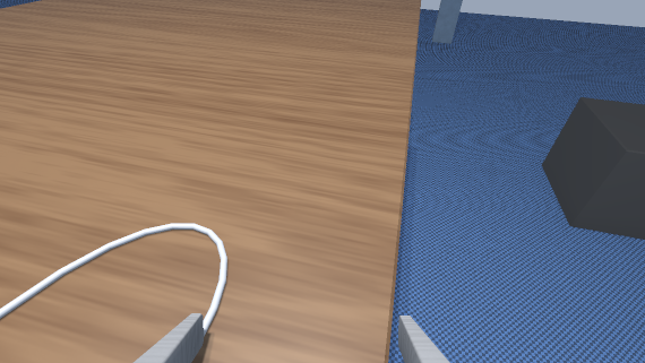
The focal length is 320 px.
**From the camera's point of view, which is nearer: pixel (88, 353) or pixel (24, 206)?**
pixel (88, 353)

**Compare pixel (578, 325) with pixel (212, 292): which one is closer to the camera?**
pixel (212, 292)

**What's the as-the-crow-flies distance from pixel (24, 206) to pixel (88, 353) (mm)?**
131

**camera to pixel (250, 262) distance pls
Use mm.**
182

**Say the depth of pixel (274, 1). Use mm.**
732

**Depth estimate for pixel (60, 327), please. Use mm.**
153

